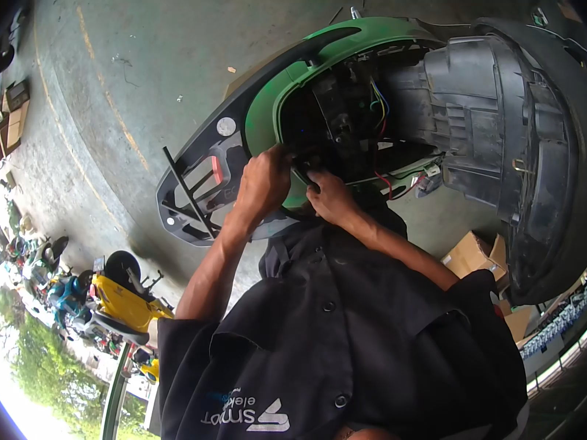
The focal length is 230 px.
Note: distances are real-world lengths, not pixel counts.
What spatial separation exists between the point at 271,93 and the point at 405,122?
31.6 cm

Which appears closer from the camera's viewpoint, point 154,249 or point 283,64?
point 283,64

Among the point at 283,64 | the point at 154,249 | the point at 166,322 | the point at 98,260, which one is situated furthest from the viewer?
the point at 154,249

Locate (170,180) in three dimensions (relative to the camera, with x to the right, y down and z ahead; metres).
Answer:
(-0.224, -0.070, 0.363)

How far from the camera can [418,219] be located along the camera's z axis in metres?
1.570

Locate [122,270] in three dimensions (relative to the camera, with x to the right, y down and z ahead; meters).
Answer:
(-1.739, 0.518, 1.766)

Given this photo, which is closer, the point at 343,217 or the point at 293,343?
the point at 293,343

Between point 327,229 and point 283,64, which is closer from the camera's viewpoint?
point 283,64

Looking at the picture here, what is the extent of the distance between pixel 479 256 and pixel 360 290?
175.9 cm

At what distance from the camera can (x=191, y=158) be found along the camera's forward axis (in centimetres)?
35.0

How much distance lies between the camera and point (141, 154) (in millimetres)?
1319

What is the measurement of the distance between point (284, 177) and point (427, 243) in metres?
1.784

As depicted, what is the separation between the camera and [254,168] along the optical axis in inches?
12.53

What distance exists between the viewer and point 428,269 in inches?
11.74

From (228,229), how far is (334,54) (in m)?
0.377

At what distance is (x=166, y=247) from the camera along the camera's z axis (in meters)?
1.914

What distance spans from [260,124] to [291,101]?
7.9 cm

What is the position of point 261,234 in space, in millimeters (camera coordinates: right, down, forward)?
(-65, 30, 452)

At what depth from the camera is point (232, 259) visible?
1.022 feet

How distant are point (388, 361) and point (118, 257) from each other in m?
2.565

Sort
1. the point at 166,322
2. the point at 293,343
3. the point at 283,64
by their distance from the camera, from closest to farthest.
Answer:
the point at 293,343 < the point at 166,322 < the point at 283,64

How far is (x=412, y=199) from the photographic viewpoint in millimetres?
1482

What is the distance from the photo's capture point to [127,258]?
191.4 cm
